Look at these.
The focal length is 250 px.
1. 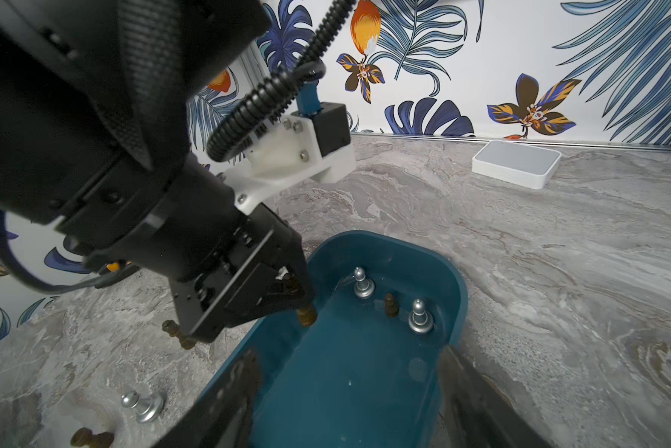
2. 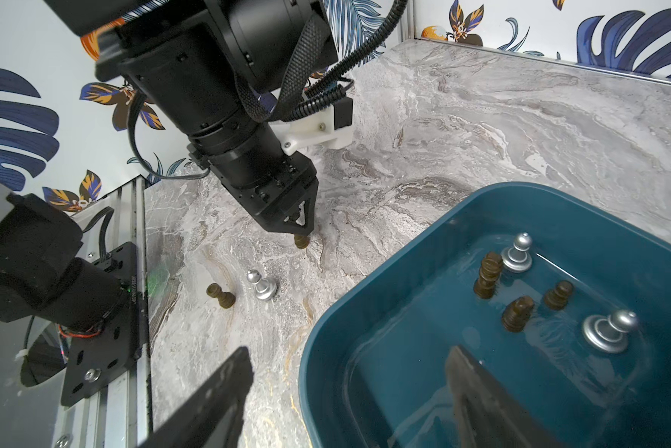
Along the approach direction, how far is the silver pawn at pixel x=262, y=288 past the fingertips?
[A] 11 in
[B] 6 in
B
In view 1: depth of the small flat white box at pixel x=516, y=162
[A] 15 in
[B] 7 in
A
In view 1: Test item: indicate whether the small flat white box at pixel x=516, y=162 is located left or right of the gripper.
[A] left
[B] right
B
